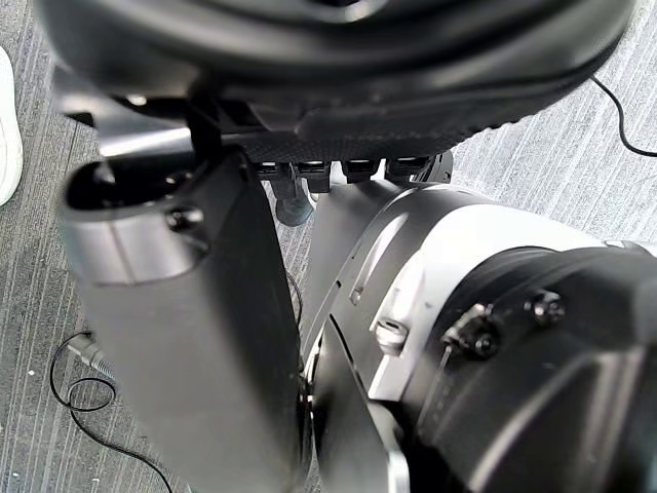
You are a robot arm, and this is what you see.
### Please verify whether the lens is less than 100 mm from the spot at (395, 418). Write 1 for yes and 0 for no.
1

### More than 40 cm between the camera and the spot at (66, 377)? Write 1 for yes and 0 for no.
1

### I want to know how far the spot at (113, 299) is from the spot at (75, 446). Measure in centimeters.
~94.3 cm.

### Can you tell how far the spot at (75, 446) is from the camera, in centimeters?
~68.0 cm.

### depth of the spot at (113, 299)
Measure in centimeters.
~4.3 cm.

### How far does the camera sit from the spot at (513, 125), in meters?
~0.597 m.

